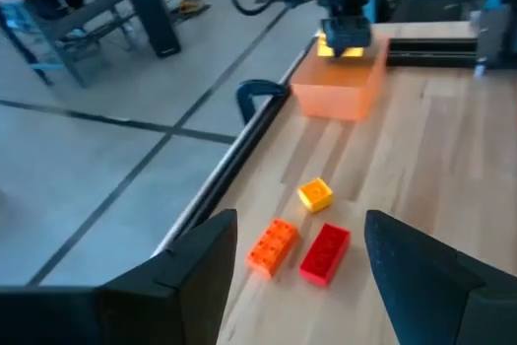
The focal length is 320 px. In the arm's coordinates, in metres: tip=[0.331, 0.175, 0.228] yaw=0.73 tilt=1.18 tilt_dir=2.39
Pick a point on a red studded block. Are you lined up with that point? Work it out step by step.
Red studded block: at (322, 259)
Going straight down, the gripper lands: below the picture
Offset right in the picture ≈ -0.011 m
Offset up in the picture ≈ 0.118 m
Picture right, in the arm's axes = (cos(yaw), sin(yaw)) = (cos(0.73), sin(0.73)) = (0.745, 0.667)
Picture up, in the arm's axes = (-sin(yaw), cos(yaw)) = (-0.667, 0.745)
Move = offset right × picture right + offset up × picture up = -0.011 × (0.745, 0.667) + 0.118 × (-0.667, 0.745) = (-0.087, 0.081) m
New position = tip + move = (0.331, 0.175) + (-0.087, 0.081) = (0.244, 0.256) m
Length of the move = √((-0.087)² + 0.081²) = 0.119 m
Lined up (within 0.02 m)? 0.119 ≥ 0.02, so no
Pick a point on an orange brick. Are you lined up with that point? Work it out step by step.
Orange brick: at (281, 236)
Going straight down, the gripper lands: below the picture
Offset right in the picture ≈ -0.055 m
Offset up in the picture ≈ 0.151 m
Picture right, in the arm's axes = (cos(yaw), sin(yaw)) = (cos(0.73), sin(0.73)) = (0.745, 0.667)
Picture up, in the arm's axes = (-sin(yaw), cos(yaw)) = (-0.667, 0.745)
Move = offset right × picture right + offset up × picture up = -0.055 × (0.745, 0.667) + 0.151 × (-0.667, 0.745) = (-0.142, 0.076) m
New position = tip + move = (0.331, 0.175) + (-0.142, 0.076) = (0.189, 0.251) m
Length of the move = √((-0.142)² + 0.076²) = 0.161 m
Lined up (within 0.02 m)? 0.161 ≥ 0.02, so no
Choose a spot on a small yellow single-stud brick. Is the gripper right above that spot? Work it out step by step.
Small yellow single-stud brick: at (313, 192)
Going straight down, the gripper lands: below the picture
Offset right in the picture ≈ -0.012 m
Offset up in the picture ≈ 0.210 m
Picture right, in the arm's axes = (cos(yaw), sin(yaw)) = (cos(0.73), sin(0.73)) = (0.745, 0.667)
Picture up, in the arm's axes = (-sin(yaw), cos(yaw)) = (-0.667, 0.745)
Move = offset right × picture right + offset up × picture up = -0.012 × (0.745, 0.667) + 0.210 × (-0.667, 0.745) = (-0.149, 0.148) m
New position = tip + move = (0.331, 0.175) + (-0.149, 0.148) = (0.182, 0.323) m
Length of the move = √((-0.149)² + 0.148²) = 0.210 m
Lined up (within 0.02 m)? 0.210 ≥ 0.02, so no
